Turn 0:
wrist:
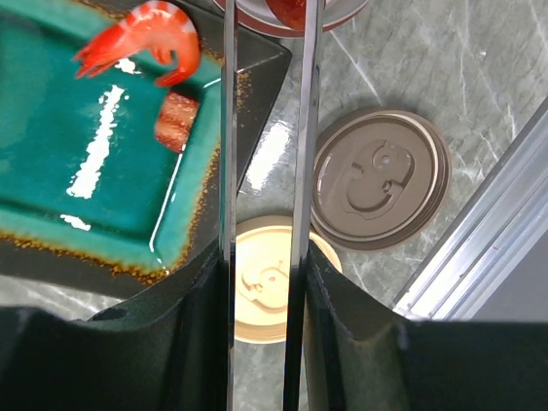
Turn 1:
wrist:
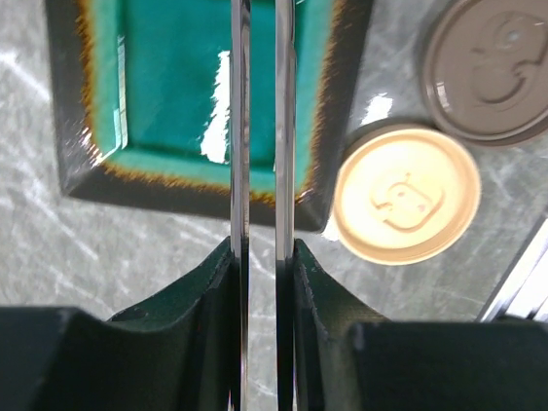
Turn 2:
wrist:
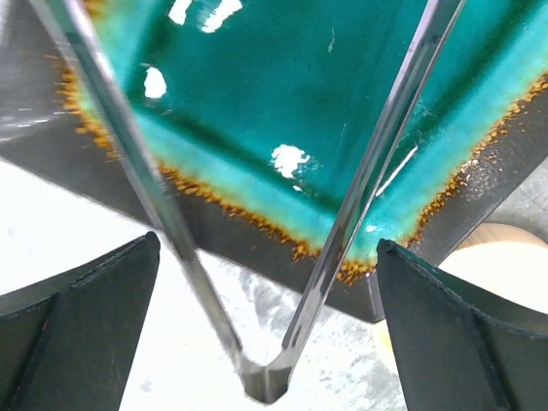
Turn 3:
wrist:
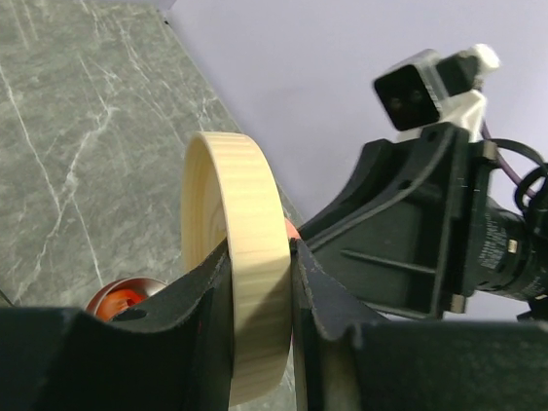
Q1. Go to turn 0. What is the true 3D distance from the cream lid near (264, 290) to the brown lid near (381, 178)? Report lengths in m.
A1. 0.13

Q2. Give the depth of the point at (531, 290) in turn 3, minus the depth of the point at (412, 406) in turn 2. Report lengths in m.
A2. 0.13

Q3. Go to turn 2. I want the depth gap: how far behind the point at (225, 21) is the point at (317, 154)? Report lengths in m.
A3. 0.03

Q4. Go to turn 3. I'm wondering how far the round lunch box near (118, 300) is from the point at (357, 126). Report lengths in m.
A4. 0.51

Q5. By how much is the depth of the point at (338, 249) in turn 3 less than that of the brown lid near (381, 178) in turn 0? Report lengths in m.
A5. 0.12

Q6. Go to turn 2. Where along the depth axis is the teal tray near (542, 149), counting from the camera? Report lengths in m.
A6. 0.16

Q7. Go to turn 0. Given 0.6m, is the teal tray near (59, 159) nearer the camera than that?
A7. Yes.

